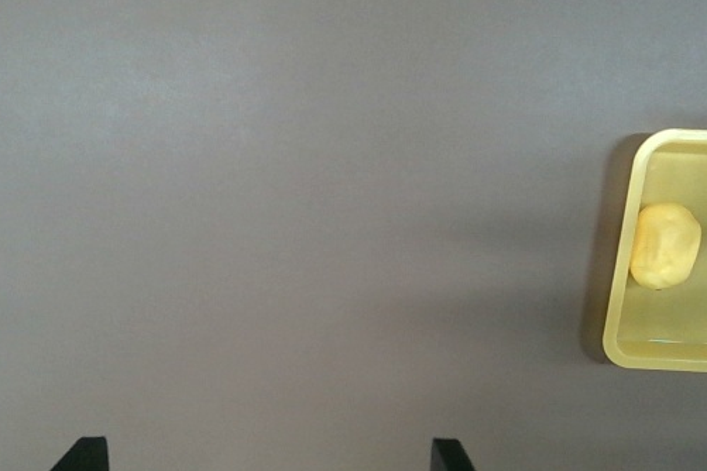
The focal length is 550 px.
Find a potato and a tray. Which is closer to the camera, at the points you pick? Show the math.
Potato: pixel (665, 244), depth: about 54.9 cm
Tray: pixel (683, 356), depth: about 60.7 cm
Compare the depths: 54.9 < 60.7
Closer: potato
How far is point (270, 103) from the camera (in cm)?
58.1
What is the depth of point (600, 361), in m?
0.627
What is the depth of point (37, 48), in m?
0.580
